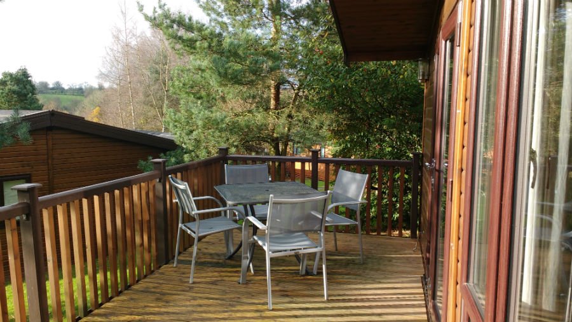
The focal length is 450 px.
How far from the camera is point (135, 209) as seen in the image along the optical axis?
3906 mm

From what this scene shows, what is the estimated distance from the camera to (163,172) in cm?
419

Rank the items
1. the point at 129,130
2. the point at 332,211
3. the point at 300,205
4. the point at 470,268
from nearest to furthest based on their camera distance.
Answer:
the point at 470,268
the point at 300,205
the point at 332,211
the point at 129,130

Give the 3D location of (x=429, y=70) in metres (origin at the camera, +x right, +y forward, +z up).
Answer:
(1.51, 4.69, 0.95)

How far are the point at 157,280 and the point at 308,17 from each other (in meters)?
9.07

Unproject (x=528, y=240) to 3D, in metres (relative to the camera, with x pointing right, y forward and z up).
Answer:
(0.55, 1.01, -0.18)

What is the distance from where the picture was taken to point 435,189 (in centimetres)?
310

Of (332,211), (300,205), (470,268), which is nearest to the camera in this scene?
(470,268)

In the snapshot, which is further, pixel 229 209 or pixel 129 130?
pixel 129 130

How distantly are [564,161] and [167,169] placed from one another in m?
3.88

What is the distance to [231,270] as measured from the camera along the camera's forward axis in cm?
421

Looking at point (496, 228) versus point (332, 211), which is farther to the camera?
point (332, 211)

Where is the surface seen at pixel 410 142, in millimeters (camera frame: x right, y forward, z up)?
(2150, 7695, 323)

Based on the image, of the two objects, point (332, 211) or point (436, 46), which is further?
point (332, 211)

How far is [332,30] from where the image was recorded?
34.7ft

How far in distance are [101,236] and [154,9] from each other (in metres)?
8.93

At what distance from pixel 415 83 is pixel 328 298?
4.81m

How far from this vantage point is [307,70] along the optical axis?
8.57 m

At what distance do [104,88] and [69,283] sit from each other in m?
25.0

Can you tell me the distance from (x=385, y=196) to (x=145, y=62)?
60.1 ft

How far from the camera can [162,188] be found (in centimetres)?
419

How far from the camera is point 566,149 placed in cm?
81

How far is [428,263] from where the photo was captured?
3.78 metres
